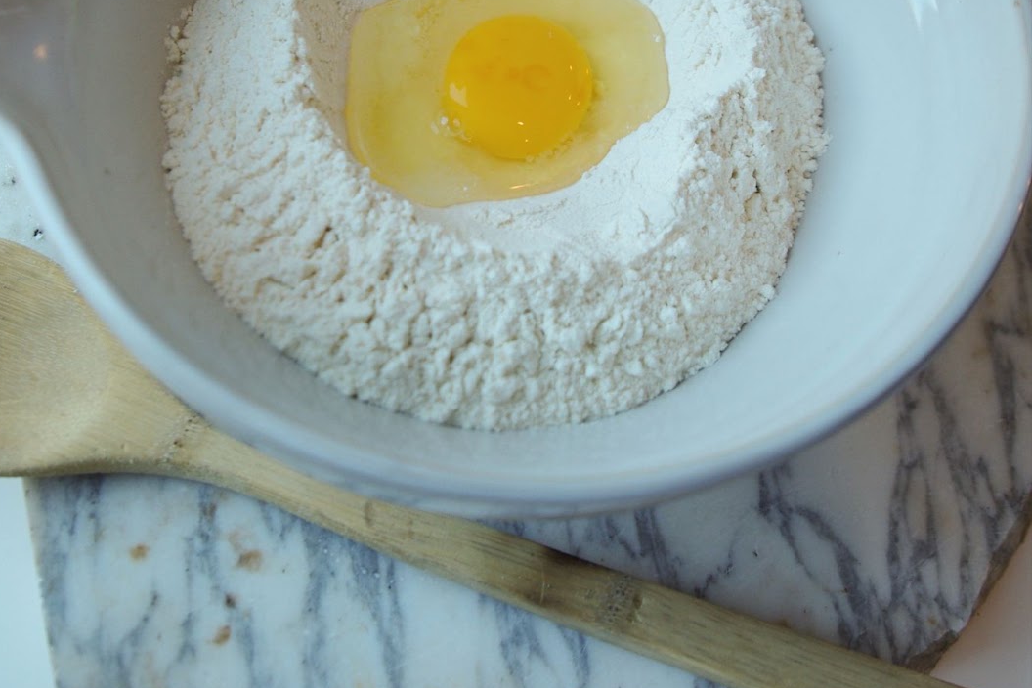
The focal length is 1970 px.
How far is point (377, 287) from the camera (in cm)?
49.7
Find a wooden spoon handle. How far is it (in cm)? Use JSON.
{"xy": [635, 615], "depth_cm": 50.7}
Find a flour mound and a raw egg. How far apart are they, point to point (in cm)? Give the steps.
Flour mound: pixel (495, 261), depth ≈ 50.1 cm
Raw egg: pixel (498, 81), depth ≈ 54.7 cm
Gap across the image ≈ 4.7 cm
Depth gap = 54.7 - 50.1 = 4.6 cm
Distance = √(gap across the image² + depth gap²) = √(4.7² + 4.6²) = 6.6 cm
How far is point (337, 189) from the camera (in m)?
0.507
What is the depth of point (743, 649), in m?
0.504
